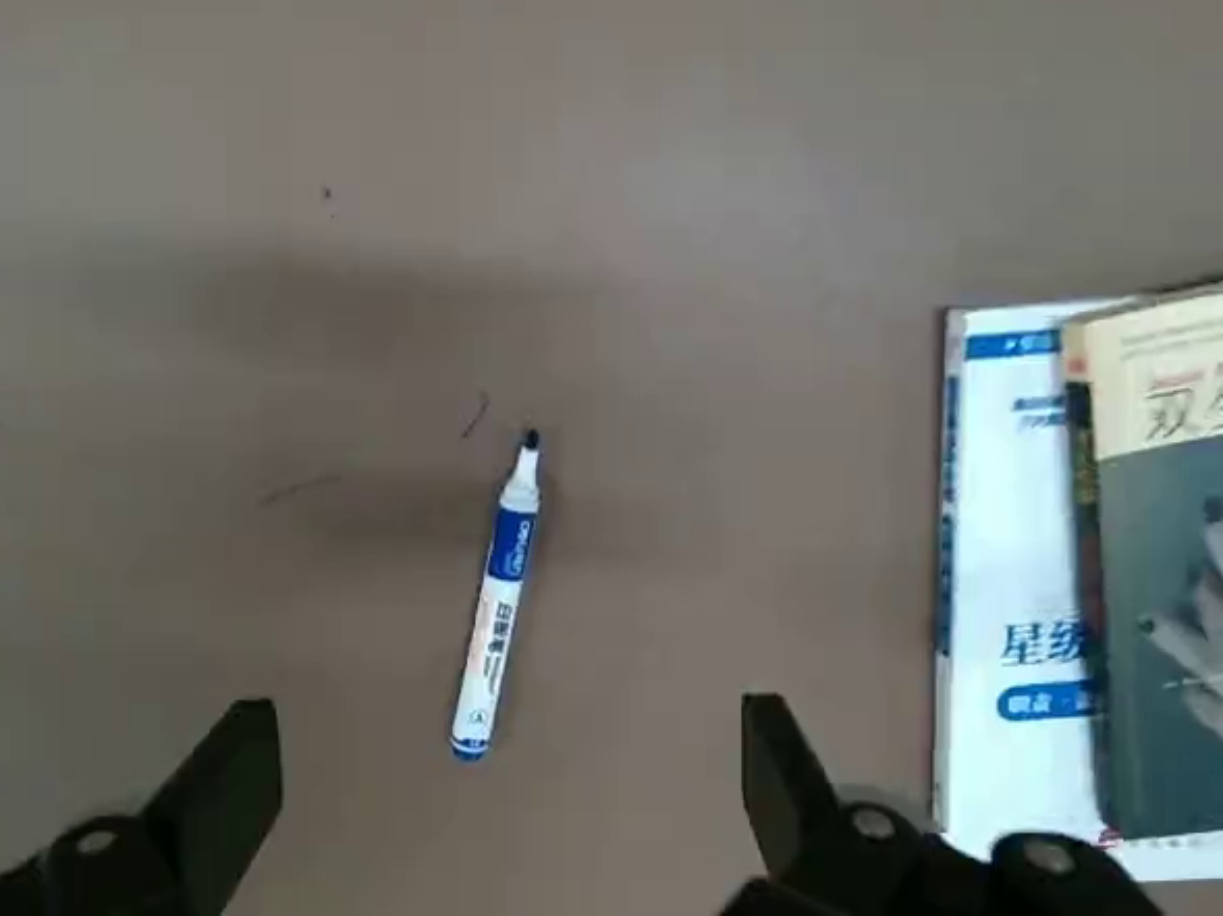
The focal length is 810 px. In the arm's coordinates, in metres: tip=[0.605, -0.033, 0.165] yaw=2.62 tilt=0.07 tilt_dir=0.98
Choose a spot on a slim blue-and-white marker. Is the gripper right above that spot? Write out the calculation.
Slim blue-and-white marker: pixel (520, 501)
Going straight down, the gripper lands at: (541, 491)
Gap right in the image: about -0.008 m
Gap up in the image: about -0.002 m
Image right, in the arm's axes = (cos(yaw), sin(yaw)) = (cos(2.62), sin(2.62)) = (-0.867, 0.498)
Image up, in the arm's axes = (-sin(yaw), cos(yaw)) = (-0.498, -0.867)
Move = gap right * image right + gap up * image up = -0.008 * (-0.867, 0.498) + (-0.002) * (-0.498, -0.867) = (0.008, -0.002) m
Target = tip + move = (0.605, -0.033) + (0.008, -0.002) = (0.613, -0.035) m
Length of the move = sqrt(0.008^2 + (-0.002)^2) = 0.008 m
Lined up (within 0.02 m)? 0.008 < 0.02, so yes
